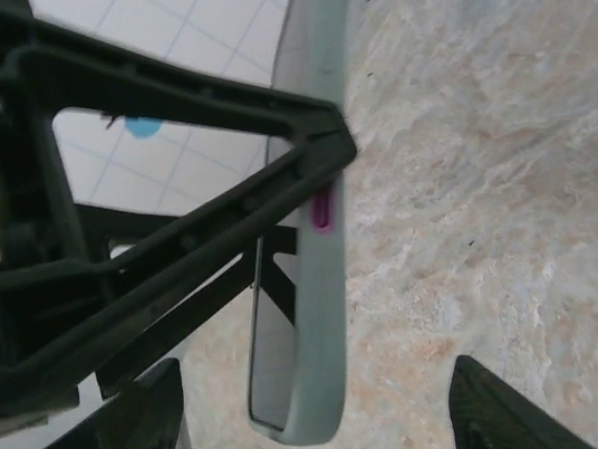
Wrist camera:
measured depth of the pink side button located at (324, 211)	110 millimetres.
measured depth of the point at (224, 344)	552 millimetres.
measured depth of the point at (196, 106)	90 millimetres.
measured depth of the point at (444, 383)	265 millimetres.
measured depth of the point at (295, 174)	94 millimetres.
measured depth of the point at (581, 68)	271 millimetres.
